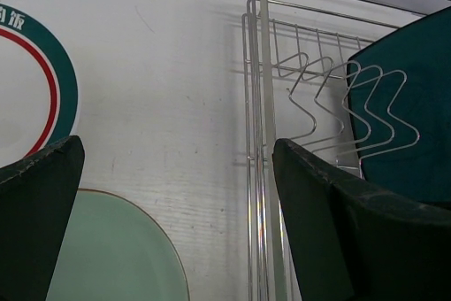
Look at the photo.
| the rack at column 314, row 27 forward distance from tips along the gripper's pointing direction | 29.0 centimeters |
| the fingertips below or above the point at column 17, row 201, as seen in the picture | Above |
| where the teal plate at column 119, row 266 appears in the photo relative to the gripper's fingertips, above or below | Below |
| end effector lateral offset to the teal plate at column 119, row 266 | Left: 5.3 centimeters |
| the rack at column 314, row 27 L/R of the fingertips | Right |
